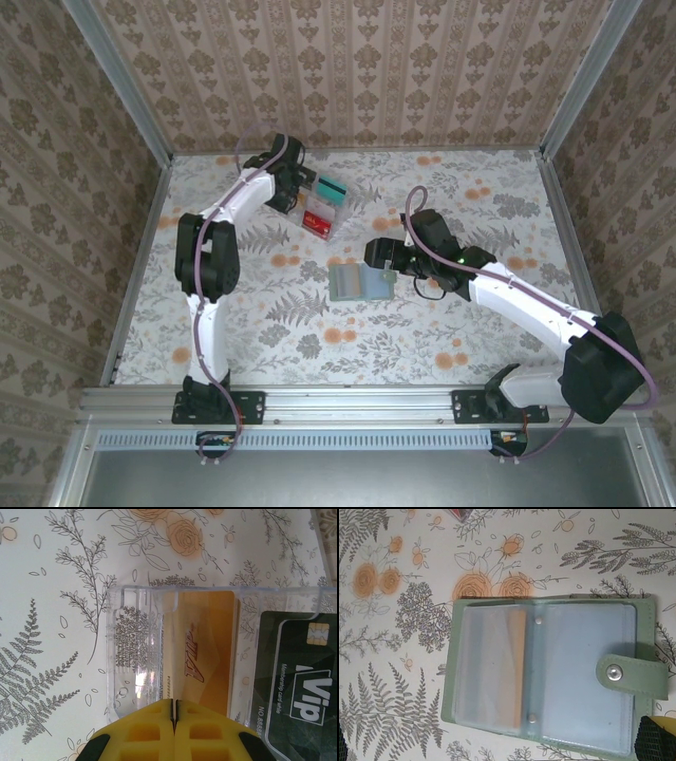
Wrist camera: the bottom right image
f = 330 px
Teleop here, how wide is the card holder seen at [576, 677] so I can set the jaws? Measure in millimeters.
Approx. 103 millimeters.
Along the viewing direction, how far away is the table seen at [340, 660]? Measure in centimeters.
Approx. 36.7 centimeters.
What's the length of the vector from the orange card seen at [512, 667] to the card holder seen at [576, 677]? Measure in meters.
Approx. 0.047 meters.
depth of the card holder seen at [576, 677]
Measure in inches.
Approx. 8.6 inches.
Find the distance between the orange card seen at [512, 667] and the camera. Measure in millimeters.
Approx. 240 millimeters.
